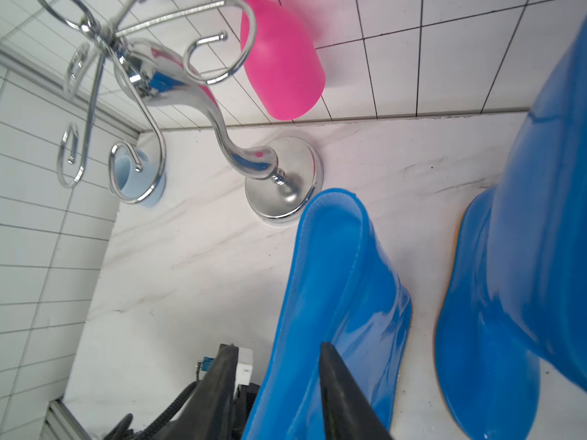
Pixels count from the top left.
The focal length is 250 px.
In this photo, of the spot at (505,388) and the spot at (450,175), the more distant one is the spot at (450,175).
From the spot at (24,224) to the spot at (239,368) it is 61.3 cm.
The spot at (493,406) and the spot at (123,323) differ in depth, and the closer of them is the spot at (493,406).
